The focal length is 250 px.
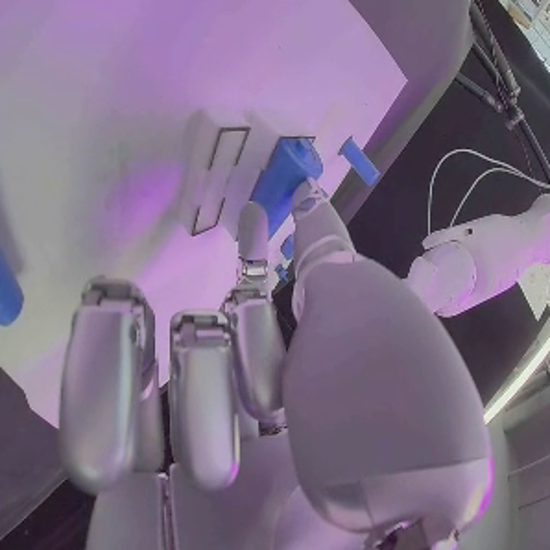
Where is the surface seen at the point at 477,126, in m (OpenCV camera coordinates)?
(0.546, -0.337, 0.497)

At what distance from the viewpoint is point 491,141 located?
48.6 cm

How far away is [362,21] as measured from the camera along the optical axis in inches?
4.60

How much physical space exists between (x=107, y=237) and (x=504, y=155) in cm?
84.7

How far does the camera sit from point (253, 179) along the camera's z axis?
132 millimetres

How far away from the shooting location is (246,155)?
0.12 meters

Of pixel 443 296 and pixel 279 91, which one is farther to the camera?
pixel 443 296

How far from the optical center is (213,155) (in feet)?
0.34

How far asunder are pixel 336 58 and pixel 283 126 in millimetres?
56

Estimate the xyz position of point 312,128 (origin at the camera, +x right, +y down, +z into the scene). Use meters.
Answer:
(0.027, -0.087, 0.171)

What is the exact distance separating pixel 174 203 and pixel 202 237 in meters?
0.04

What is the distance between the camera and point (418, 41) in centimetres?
18.7

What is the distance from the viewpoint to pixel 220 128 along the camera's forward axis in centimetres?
9.5

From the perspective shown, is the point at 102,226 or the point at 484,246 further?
the point at 484,246

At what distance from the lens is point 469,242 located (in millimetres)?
302

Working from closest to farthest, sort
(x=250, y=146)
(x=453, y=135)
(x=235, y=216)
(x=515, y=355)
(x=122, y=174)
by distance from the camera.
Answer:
1. (x=122, y=174)
2. (x=250, y=146)
3. (x=235, y=216)
4. (x=453, y=135)
5. (x=515, y=355)

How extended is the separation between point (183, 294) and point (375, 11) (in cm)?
21.6

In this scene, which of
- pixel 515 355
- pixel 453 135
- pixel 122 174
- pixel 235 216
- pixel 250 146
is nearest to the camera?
pixel 122 174

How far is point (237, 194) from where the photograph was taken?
0.439 ft

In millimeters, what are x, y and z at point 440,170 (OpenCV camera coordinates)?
(473, -248, 599)

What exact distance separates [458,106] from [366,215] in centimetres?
39.6

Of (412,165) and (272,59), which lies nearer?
(272,59)

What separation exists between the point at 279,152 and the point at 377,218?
28.27 inches
